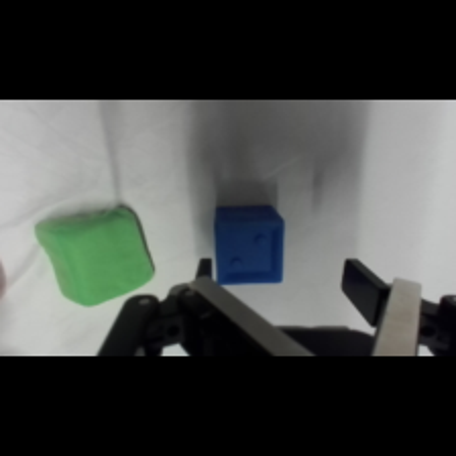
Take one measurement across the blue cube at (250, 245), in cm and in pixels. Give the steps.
Physical size: about 4.9 cm
Endpoints: (216, 245), (281, 245)
Size in the image = 281 - 216 = 65 px
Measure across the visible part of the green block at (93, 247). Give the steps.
Physical size: about 7.5 cm
Endpoints: (82, 216), (111, 297)
Size in the image = sqrt((111 - 82)^2 + (297 - 216)^2) = 86 px
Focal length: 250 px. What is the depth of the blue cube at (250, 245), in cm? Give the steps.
Distance = focal length * physical size / size in the image = 250 * 4.9 / 65 = 18.8 cm
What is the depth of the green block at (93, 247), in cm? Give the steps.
Distance = focal length * physical size / size in the image = 250 * 7.5 / 86 = 21.8 cm
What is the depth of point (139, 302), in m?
0.101
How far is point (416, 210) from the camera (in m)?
0.233
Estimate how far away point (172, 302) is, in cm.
10.5
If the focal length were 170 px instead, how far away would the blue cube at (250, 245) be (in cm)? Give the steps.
Distance = focal length * physical size / size in the image = 170 * 4.9 / 65 = 12.8 cm
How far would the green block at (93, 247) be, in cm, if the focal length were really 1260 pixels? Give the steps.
Distance = focal length * physical size / size in the image = 1260 * 7.5 / 86 = 109.9 cm
